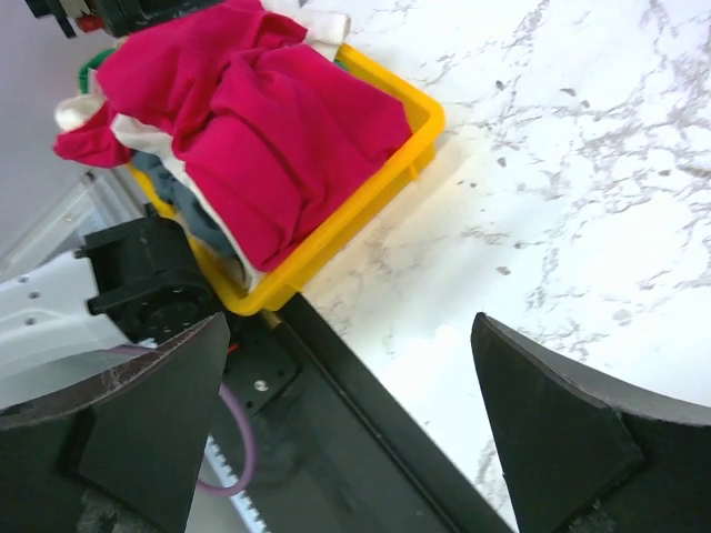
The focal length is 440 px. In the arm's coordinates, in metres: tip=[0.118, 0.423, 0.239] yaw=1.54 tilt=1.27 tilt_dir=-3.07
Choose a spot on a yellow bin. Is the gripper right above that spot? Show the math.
Yellow bin: at (307, 260)
Where the gripper would land: (439, 394)
Offset right in the image ≈ -0.091 m
Offset up in the image ≈ 0.105 m
Image right, in the arm's axes = (cos(yaw), sin(yaw)) = (cos(1.54), sin(1.54)) = (0.031, 1.000)
Image up, in the arm's axes = (-sin(yaw), cos(yaw)) = (-1.000, 0.031)
Move = offset right * image right + offset up * image up = -0.091 * (0.031, 1.000) + 0.105 * (-1.000, 0.031) = (-0.108, -0.088) m
New position = tip + move = (0.118, 0.423) + (-0.108, -0.088) = (0.010, 0.335) m
Distance to move = sqrt((-0.108)^2 + (-0.088)^2) = 0.139 m
Lined up (within 0.02 m)? 0.139 >= 0.02, so no
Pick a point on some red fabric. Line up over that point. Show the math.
Red fabric: at (280, 133)
Where the gripper would land: (439, 394)
Offset right in the image ≈ -0.085 m
Offset up in the image ≈ 0.178 m
Image right, in the arm's axes = (cos(yaw), sin(yaw)) = (cos(1.54), sin(1.54)) = (0.031, 1.000)
Image up, in the arm's axes = (-sin(yaw), cos(yaw)) = (-1.000, 0.031)
Move = offset right * image right + offset up * image up = -0.085 * (0.031, 1.000) + 0.178 * (-1.000, 0.031) = (-0.181, -0.079) m
New position = tip + move = (0.118, 0.423) + (-0.181, -0.079) = (-0.063, 0.344) m
Distance to move = sqrt((-0.181)^2 + (-0.079)^2) = 0.197 m
Lined up already (within 0.02 m)? 0.197 >= 0.02, so no
